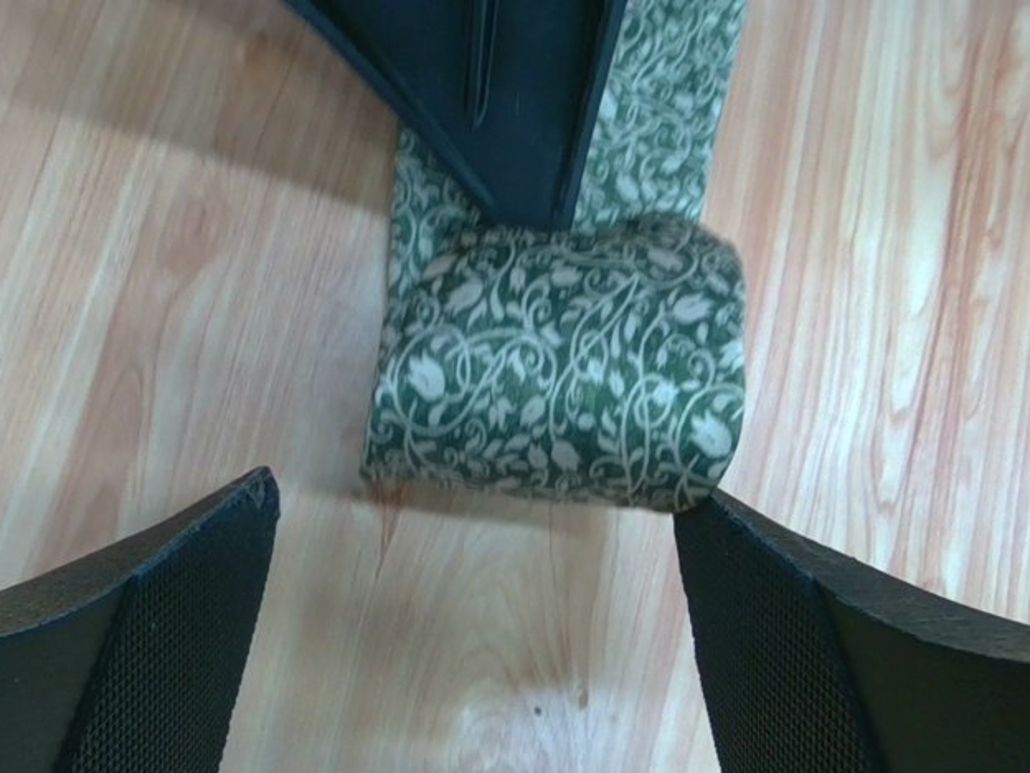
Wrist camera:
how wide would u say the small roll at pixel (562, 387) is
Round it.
6 centimeters

